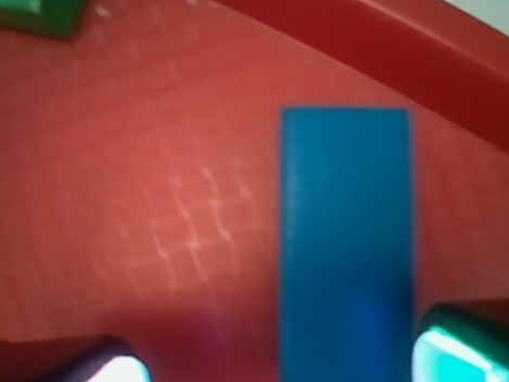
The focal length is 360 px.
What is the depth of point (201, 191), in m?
0.092
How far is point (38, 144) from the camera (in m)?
0.092
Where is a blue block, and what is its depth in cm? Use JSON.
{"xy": [346, 279], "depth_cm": 7.6}
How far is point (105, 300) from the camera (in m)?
0.091
